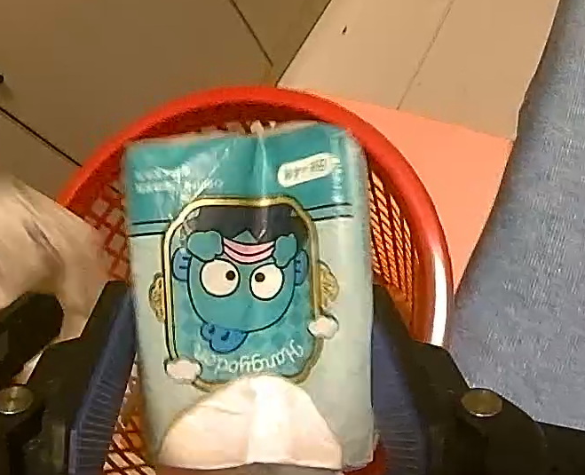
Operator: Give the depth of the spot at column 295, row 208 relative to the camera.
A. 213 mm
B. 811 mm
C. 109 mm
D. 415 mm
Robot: C.
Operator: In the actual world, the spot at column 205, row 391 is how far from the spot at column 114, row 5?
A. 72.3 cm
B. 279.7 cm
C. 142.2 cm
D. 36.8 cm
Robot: A.
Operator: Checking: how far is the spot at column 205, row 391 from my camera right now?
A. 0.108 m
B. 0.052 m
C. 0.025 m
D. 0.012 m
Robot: A.
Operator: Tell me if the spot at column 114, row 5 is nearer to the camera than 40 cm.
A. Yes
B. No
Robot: B.
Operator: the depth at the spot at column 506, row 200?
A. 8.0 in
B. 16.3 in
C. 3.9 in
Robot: A.
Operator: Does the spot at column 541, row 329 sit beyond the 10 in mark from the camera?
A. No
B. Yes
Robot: A.
